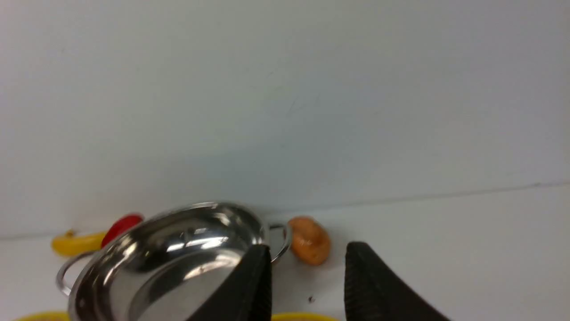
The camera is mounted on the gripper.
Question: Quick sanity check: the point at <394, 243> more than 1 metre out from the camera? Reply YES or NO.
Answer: NO

